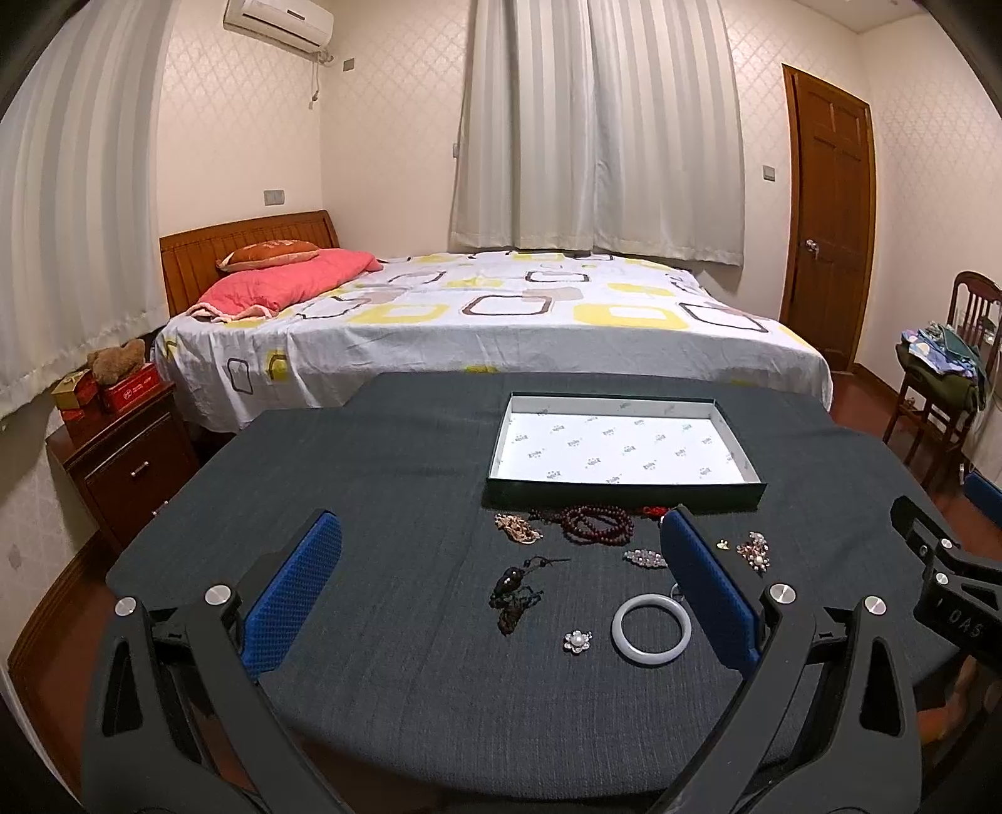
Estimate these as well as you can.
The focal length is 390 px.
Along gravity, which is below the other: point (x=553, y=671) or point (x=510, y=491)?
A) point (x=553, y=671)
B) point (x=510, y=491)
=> A)
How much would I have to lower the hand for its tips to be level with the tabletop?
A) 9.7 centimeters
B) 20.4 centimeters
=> B)
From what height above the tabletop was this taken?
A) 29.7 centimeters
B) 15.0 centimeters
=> A)
